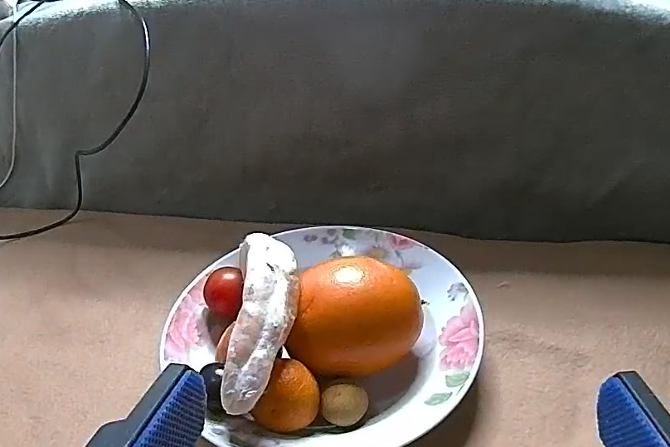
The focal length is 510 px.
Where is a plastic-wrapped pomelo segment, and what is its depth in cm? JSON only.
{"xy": [262, 331], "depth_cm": 21.8}
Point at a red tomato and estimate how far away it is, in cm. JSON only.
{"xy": [225, 289], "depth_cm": 27.5}
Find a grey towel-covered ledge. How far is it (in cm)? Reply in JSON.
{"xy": [345, 82], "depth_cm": 32.7}
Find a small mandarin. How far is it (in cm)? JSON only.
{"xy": [291, 397], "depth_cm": 22.2}
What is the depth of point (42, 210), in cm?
41.6
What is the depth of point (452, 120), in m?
0.334
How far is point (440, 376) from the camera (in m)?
0.250
